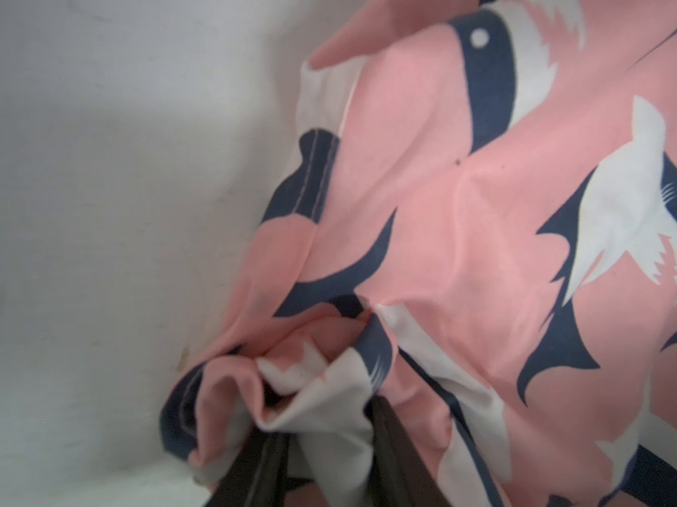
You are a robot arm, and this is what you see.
| farther item, the point at (x=636, y=150) vs the pink shorts located at (x=435, y=197) | The point at (x=636, y=150). |
| the point at (x=254, y=459) depth estimate | 67 millimetres. |
| viewer distance to the point at (x=230, y=126) | 81 millimetres. |
